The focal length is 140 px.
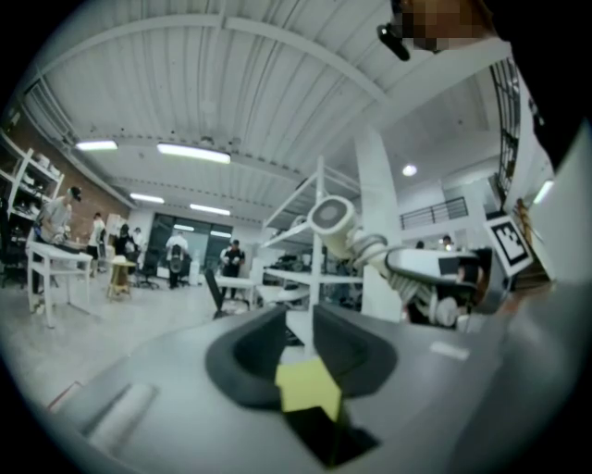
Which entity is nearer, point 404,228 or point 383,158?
point 383,158

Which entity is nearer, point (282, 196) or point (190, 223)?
point (282, 196)

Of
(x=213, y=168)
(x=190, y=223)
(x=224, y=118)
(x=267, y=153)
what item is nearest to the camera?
(x=224, y=118)

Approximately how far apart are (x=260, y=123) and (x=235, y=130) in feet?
1.381

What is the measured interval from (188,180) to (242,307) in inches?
138.54

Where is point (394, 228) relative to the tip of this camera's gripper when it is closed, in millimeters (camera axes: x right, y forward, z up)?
(758, 872, 127)

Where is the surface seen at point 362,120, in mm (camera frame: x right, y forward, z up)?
(744, 1261, 1366)

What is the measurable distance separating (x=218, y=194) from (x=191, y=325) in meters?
3.390

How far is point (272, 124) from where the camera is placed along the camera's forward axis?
160.4cm

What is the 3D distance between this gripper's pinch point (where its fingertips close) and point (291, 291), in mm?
1410

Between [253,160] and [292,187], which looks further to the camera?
[292,187]

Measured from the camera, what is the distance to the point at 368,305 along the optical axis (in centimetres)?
93.0

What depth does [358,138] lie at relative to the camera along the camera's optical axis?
1295 mm

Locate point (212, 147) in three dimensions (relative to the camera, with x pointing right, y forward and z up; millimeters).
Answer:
(-1499, 1948, 1564)

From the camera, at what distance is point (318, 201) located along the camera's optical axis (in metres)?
1.010

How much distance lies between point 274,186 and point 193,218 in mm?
3663

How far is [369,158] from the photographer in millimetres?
1143

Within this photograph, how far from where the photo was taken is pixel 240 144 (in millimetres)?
1958

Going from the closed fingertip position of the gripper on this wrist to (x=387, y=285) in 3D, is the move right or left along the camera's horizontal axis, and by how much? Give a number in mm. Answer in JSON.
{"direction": "right", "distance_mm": 609}

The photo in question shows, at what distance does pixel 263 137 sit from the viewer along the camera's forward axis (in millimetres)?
1830

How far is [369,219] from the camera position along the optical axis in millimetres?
1079

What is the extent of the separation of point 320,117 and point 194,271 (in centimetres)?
571.7

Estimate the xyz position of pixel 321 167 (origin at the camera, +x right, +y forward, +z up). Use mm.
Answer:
(189, 1067, 580)

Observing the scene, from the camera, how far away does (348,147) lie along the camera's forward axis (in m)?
1.903

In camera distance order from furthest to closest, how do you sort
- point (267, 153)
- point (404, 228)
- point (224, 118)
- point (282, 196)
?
point (404, 228) > point (282, 196) > point (267, 153) > point (224, 118)

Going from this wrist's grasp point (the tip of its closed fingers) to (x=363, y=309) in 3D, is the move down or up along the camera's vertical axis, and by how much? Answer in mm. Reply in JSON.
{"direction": "down", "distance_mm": 512}

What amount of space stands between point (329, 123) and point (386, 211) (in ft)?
4.769
